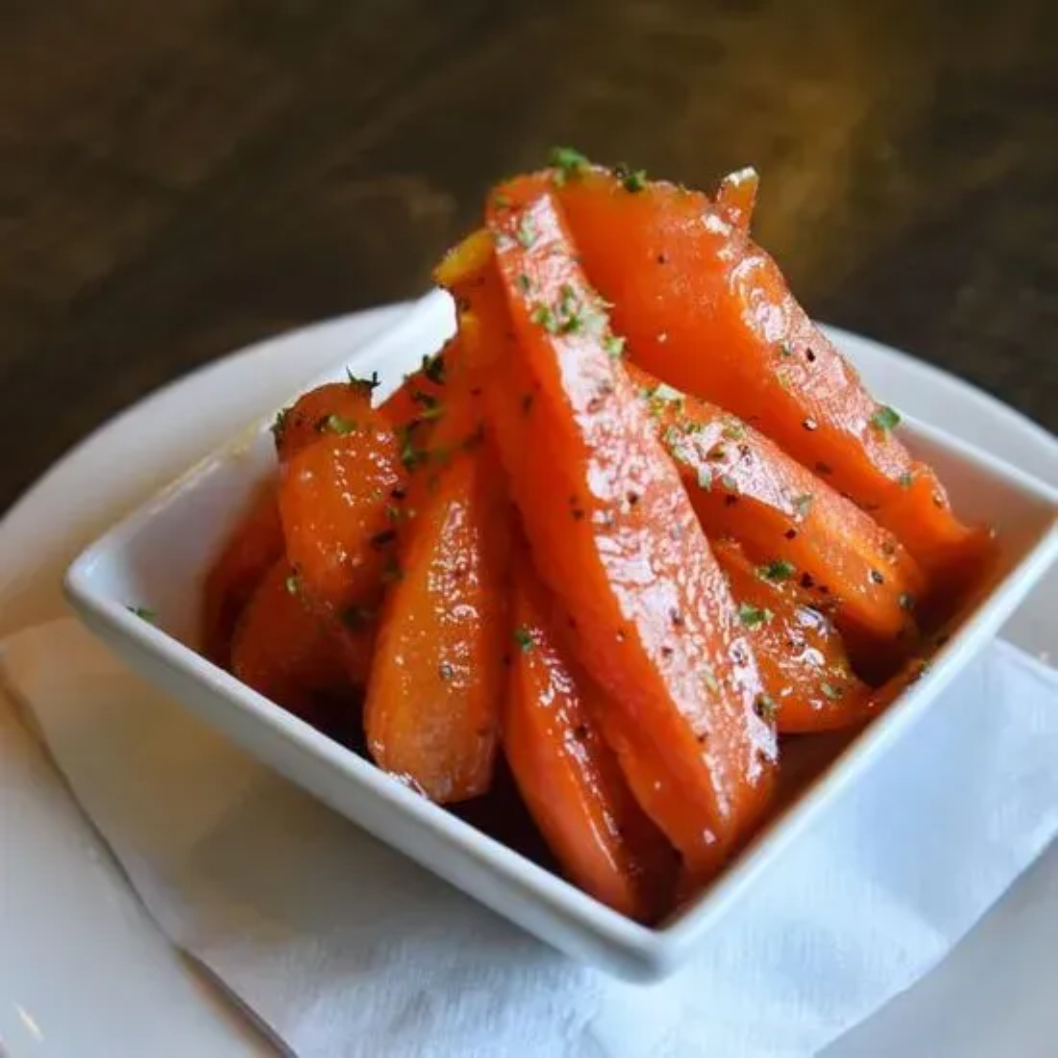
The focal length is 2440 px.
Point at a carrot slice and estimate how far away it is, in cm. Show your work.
Pixel: (620, 543)
Edges: (504, 191), (730, 849)
Span in the image = √((730 − 504)² + (849 − 191)²) = 696 px
True span ≈ 8.5 cm
Depth = focal length × true span ÷ span in the image = 2440 × 8.5 ÷ 696 = 29.8 cm
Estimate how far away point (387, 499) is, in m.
0.316
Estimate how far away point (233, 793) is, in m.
0.348
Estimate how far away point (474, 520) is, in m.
0.308
